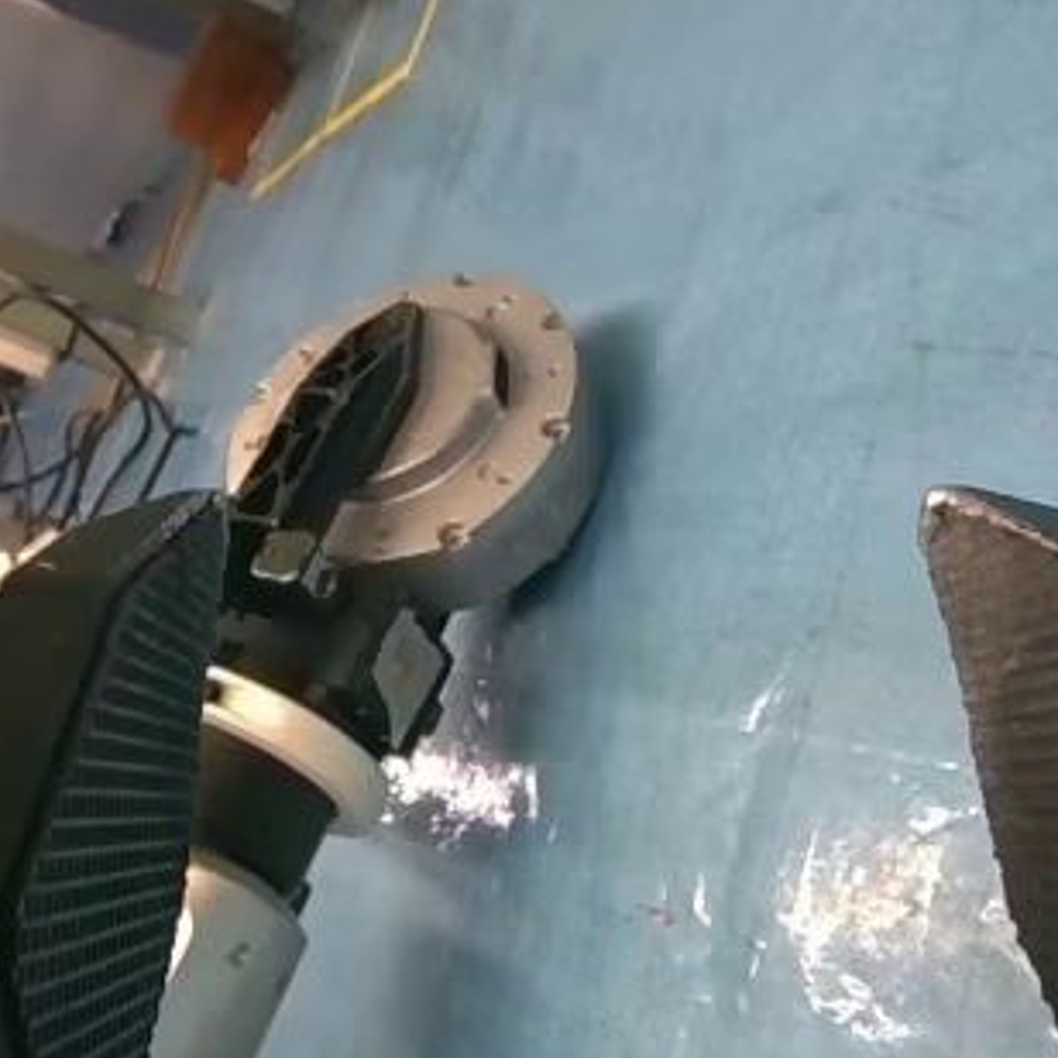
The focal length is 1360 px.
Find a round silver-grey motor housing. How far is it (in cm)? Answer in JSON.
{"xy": [479, 496], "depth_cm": 30.8}
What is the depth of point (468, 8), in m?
0.630
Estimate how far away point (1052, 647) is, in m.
0.085
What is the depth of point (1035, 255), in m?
0.235
